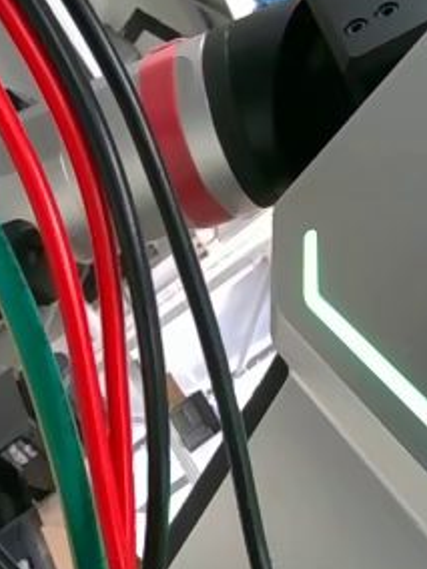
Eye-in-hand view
Q: Need depth of pixel (397, 171) from the camera. (Unit: cm)
A: 21.8 cm
Q: Please report the distance between the lens and pixel (409, 247). (Unit: cm)
A: 20.0 cm
Q: How far away does pixel (339, 261) sit from the point where this was shot (cm)?
A: 22.0 cm
Q: which one closer to camera, pixel (405, 267) or pixel (341, 179)?
A: Pixel (405, 267)
Q: i need the depth for pixel (375, 173)
(Unit: cm)
A: 22.5 cm
Q: What distance is there between pixel (397, 171) and pixel (409, 247) (cm)?
A: 2.7 cm
